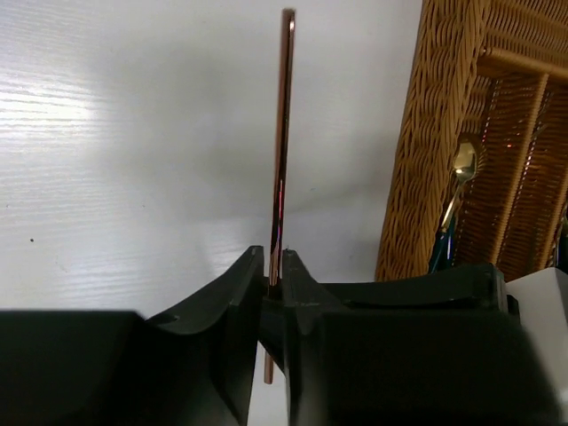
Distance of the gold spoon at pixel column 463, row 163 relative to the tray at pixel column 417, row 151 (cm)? 7.5 cm
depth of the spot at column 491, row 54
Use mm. 263 mm
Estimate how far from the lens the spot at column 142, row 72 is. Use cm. 22.4 cm
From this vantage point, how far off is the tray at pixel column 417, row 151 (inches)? 12.1 in
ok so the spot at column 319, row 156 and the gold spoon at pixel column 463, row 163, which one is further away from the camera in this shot the gold spoon at pixel column 463, row 163
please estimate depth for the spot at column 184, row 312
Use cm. 7.8 cm
